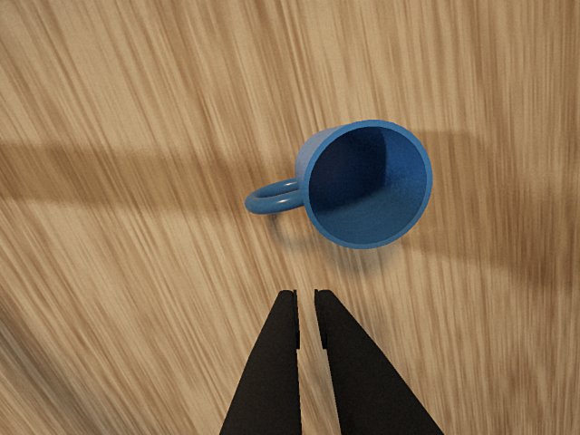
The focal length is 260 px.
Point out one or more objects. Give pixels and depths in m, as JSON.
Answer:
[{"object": "mug", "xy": [355, 184], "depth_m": 0.216}]

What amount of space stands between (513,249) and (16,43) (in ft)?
1.412

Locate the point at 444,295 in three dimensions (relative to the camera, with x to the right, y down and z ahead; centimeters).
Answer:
(15.0, 7.6, 25.4)

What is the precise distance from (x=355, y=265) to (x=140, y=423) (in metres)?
0.293

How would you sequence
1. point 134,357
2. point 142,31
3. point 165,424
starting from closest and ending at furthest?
point 142,31 → point 134,357 → point 165,424

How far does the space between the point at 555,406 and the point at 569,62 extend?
0.362 metres

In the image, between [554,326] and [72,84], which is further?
[554,326]

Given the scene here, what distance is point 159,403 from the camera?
0.281 m

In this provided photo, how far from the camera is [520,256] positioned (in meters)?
0.244

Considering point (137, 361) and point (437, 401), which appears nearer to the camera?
point (137, 361)

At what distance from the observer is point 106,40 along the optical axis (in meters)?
0.185

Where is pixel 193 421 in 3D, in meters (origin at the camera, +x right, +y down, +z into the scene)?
(-0.107, 0.227, 0.290)

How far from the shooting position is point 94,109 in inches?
7.76

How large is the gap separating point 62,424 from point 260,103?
395 millimetres

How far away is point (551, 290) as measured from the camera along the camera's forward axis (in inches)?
10.08

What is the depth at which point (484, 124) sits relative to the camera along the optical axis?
20.9 centimetres

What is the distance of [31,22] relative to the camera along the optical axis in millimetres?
180

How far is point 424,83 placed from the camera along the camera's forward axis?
0.654 feet
